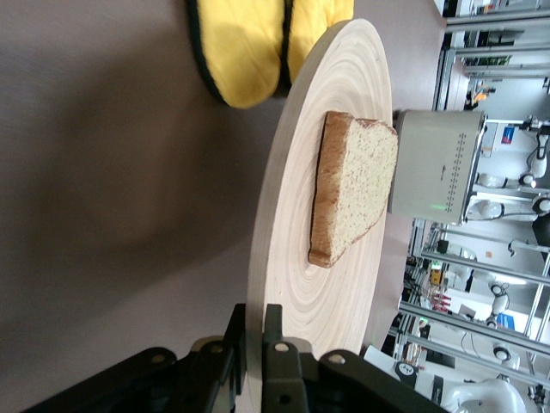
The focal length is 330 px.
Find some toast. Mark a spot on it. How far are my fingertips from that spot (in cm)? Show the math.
Where the fingertips would meet: at (256, 336), depth: about 16.4 cm
Toast: at (357, 189), depth: about 27.0 cm
Ahead = object depth - fingertip depth = 27.0 - 16.4 = 10.6 cm
Right of the fingertips: about 7.4 cm
Down from the fingertips: about -7.9 cm
Distance = sqrt(ahead^2 + right^2 + down^2) = sqrt(10.6^2 + 7.4^2 + (-7.9)^2) = 15.2 cm
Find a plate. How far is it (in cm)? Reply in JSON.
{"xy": [293, 215], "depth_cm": 21.3}
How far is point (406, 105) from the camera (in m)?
0.850
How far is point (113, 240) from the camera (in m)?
0.184
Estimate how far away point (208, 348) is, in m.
0.118
